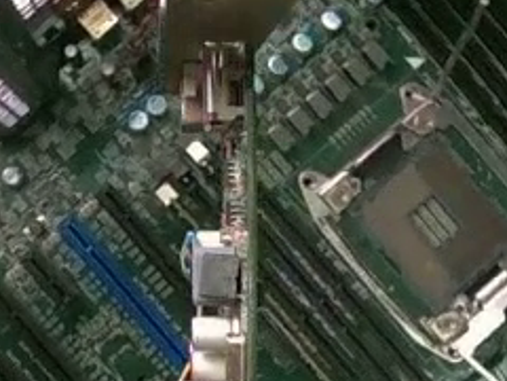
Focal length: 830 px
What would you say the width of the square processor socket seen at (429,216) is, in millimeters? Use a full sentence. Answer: Width-wise, the square processor socket seen at (429,216) comes in at 56 millimeters.
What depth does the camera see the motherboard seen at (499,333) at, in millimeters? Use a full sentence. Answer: The range from the camera to the motherboard seen at (499,333) is 345 millimeters.
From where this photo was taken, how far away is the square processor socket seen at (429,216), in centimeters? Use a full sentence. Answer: The z-distance from the camera to the square processor socket seen at (429,216) is 34.5 centimeters.
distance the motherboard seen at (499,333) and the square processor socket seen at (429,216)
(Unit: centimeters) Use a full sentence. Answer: The actual distance between the motherboard seen at (499,333) and the square processor socket seen at (429,216) is close to 5.7 centimeters.
